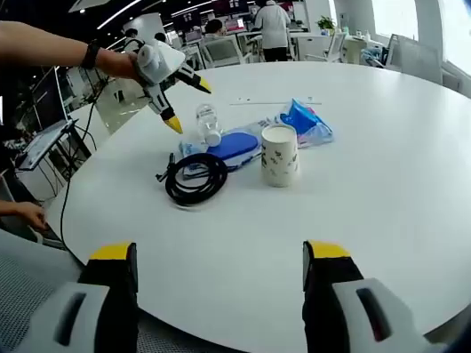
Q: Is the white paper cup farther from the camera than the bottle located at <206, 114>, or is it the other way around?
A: The bottle is farther.
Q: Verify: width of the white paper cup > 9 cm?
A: no
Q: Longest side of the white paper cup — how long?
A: Maybe 9.5 cm.
